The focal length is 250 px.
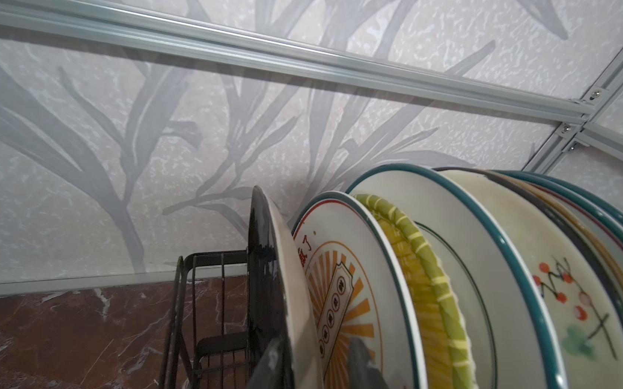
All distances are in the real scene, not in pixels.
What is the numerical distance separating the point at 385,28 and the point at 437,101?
0.502 feet

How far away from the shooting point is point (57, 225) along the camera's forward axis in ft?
1.284

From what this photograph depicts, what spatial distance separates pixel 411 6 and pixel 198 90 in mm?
290

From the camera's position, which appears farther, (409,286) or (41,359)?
(41,359)

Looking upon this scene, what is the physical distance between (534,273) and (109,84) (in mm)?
429

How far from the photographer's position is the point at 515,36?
387 mm

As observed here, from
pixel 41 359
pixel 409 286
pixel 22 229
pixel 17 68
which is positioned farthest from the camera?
pixel 22 229

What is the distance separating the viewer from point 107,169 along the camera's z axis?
36.1 cm

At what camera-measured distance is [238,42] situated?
279 millimetres

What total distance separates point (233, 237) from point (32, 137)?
0.297 metres

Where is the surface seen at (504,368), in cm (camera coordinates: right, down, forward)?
(7.7, 6.5, 9.6)

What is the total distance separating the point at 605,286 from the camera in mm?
105

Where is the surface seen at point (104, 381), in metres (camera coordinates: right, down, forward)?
(-0.288, 0.244, 0.341)

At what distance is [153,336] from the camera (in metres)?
0.393

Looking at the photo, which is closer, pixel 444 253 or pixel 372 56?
pixel 444 253

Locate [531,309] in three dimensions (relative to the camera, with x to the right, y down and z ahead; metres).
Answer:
(0.079, 0.039, 0.087)

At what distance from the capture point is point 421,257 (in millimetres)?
115

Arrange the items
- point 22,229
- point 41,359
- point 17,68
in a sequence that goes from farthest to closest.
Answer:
point 22,229, point 41,359, point 17,68

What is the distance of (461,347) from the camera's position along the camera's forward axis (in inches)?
3.67

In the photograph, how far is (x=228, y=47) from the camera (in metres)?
0.283

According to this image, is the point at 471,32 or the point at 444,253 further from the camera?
the point at 471,32

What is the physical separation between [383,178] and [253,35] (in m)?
0.228

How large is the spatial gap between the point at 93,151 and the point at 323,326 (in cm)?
37.4
